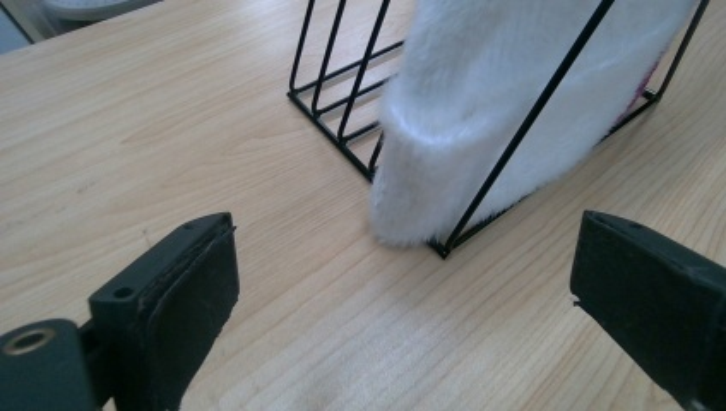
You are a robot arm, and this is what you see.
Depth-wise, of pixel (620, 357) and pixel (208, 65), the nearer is pixel (620, 357).
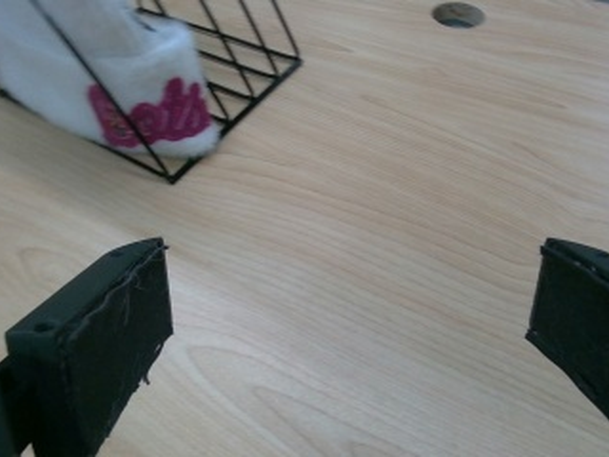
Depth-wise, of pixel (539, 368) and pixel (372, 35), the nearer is pixel (539, 368).
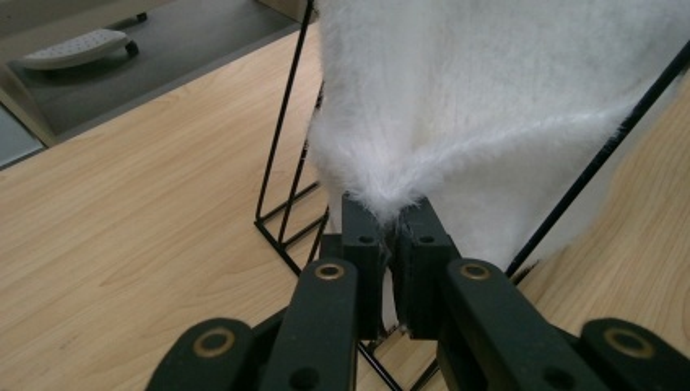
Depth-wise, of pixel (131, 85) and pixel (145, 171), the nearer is pixel (145, 171).
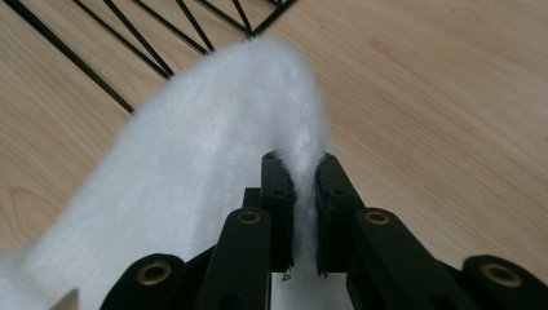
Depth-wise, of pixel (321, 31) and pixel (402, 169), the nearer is pixel (402, 169).
